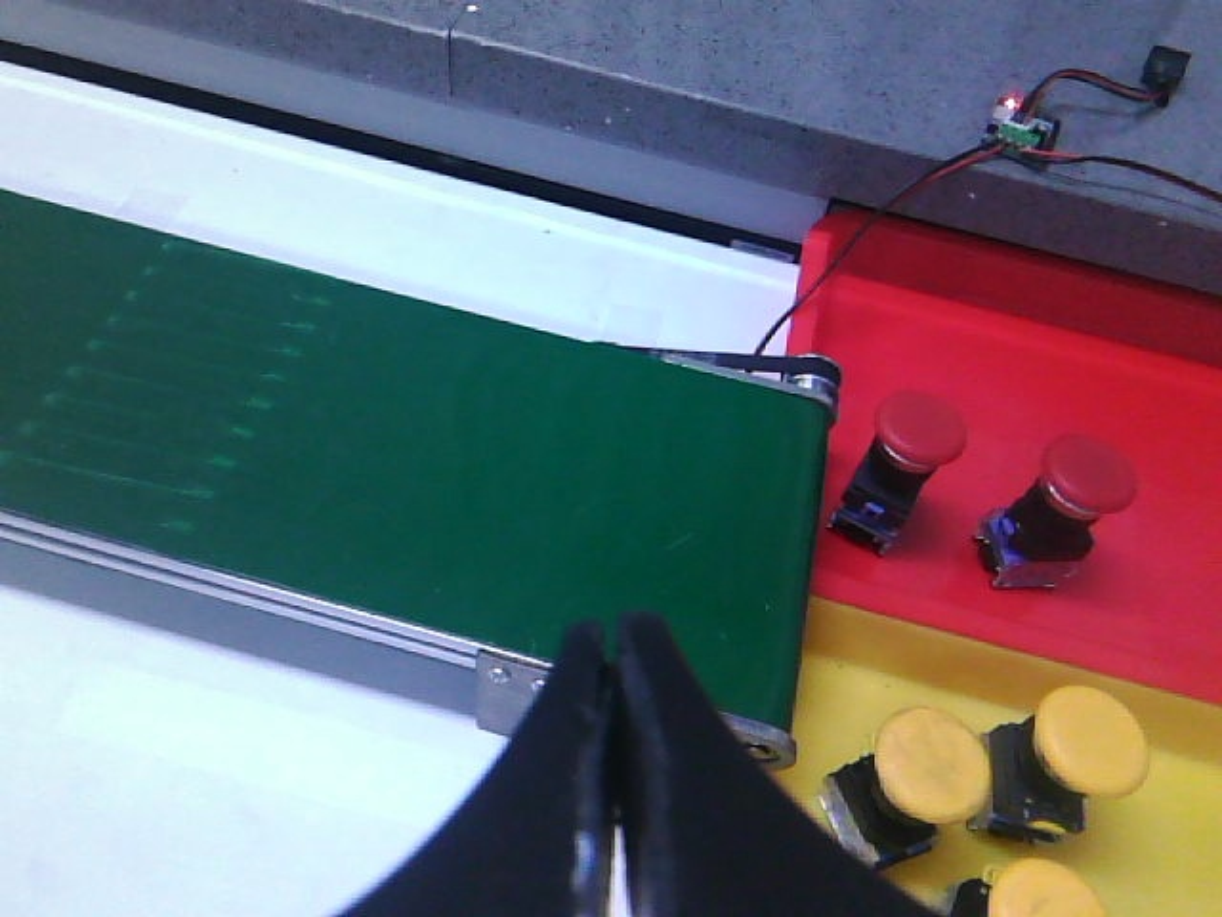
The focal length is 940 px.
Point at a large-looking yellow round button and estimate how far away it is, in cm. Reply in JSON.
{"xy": [1093, 749], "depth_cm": 31.4}
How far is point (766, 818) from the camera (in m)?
0.071
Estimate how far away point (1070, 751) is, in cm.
31.3
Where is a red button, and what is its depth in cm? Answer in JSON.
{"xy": [923, 430], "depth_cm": 38.9}
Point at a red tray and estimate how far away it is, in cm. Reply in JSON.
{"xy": [948, 314], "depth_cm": 54.2}
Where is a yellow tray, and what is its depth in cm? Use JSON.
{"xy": [1148, 845], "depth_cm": 37.4}
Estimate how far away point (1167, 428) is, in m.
0.507
